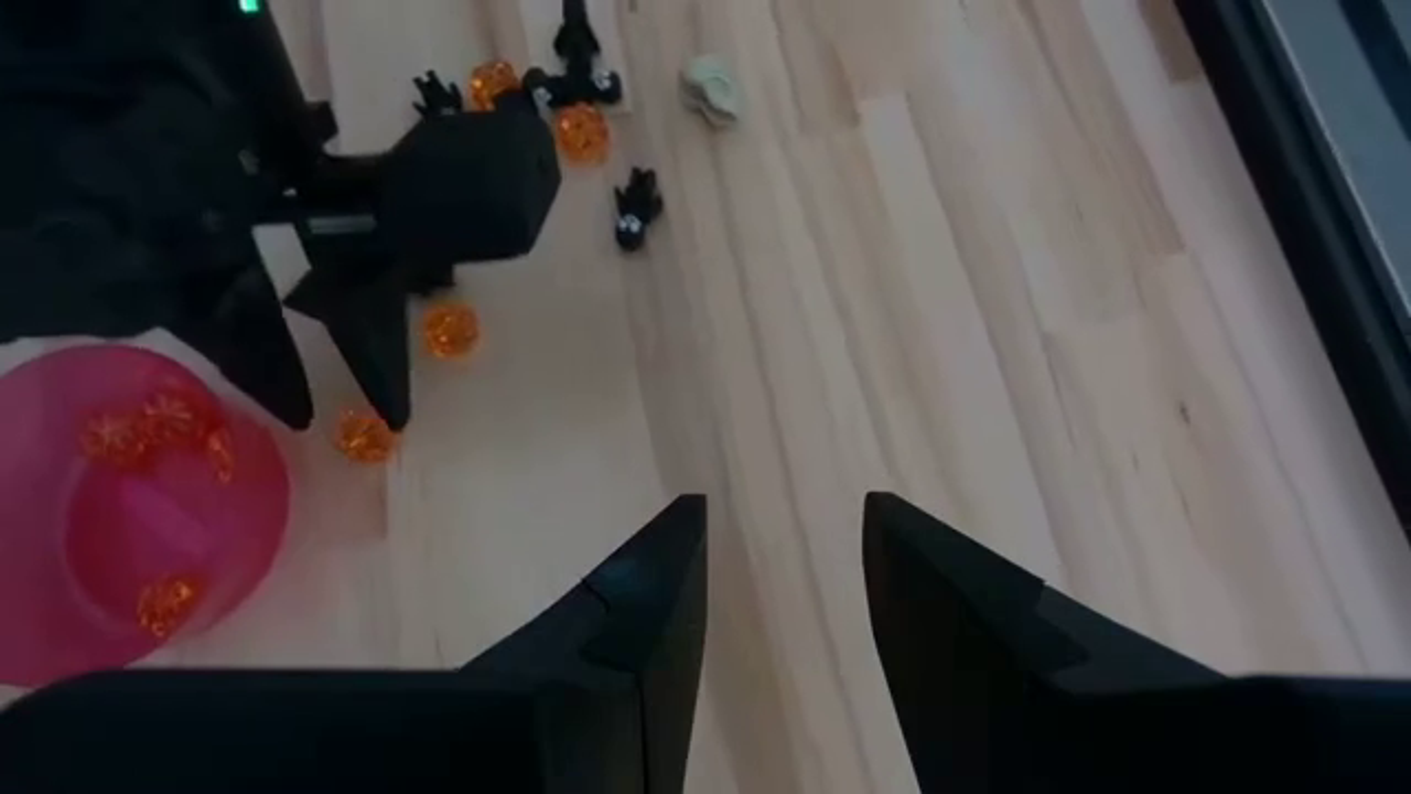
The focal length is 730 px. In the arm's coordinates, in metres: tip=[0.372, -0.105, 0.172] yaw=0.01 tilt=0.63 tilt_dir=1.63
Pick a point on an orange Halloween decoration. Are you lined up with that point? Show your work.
Orange Halloween decoration: pixel (580, 122)
Going straight down, the gripper lands at: (754, 572)
Offset right in the image ~ -0.075 m
Offset up in the image ~ 0.193 m
Image right, in the arm's axes = (cos(yaw), sin(yaw)) = (cos(0.01), sin(0.01)) = (1.000, 0.010)
Image up, in the arm's axes = (-sin(yaw), cos(yaw)) = (-0.010, 1.000)
Move = offset right * image right + offset up * image up = -0.075 * (1.000, 0.010) + 0.193 * (-0.010, 1.000) = (-0.077, 0.192) m
Target = tip + move = (0.372, -0.105) + (-0.077, 0.192) = (0.295, 0.087) m
Distance to move = sqrt((-0.077)**2 + 0.192**2) = 0.207 m
Lined up (within 0.02 m)? 0.207 >= 0.02, so no
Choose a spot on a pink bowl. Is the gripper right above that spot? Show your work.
Pink bowl: pixel (144, 519)
Going straight down, the gripper lands at: (754, 572)
Offset right in the image ~ -0.247 m
Offset up in the image ~ 0.019 m
Image right, in the arm's axes = (cos(yaw), sin(yaw)) = (cos(0.01), sin(0.01)) = (1.000, 0.010)
Image up, in the arm's axes = (-sin(yaw), cos(yaw)) = (-0.010, 1.000)
Move = offset right * image right + offset up * image up = -0.247 * (1.000, 0.010) + 0.019 * (-0.010, 1.000) = (-0.247, 0.017) m
Target = tip + move = (0.372, -0.105) + (-0.247, 0.017) = (0.125, -0.088) m
Distance to move = sqrt((-0.247)**2 + 0.017**2) = 0.248 m
Lined up (within 0.02 m)? 0.248 >= 0.02, so no
